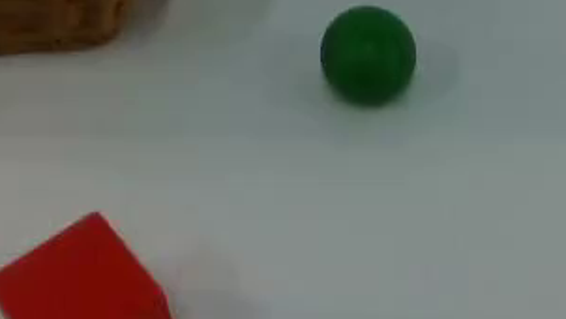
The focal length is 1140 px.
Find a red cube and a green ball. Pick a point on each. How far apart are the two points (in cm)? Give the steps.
Red cube: pixel (85, 316), depth ≈ 40.4 cm
Green ball: pixel (366, 53), depth ≈ 50.3 cm
Offset across the image ≈ 14.1 cm
Depth offset = 50.3 - 40.4 = 9.9 cm
Total distance = √(offset across the image² + depth offset²) = √(14.1² + 9.9²) = 17.2 cm
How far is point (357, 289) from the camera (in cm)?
46.5
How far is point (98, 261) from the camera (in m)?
0.419
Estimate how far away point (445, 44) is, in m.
0.554
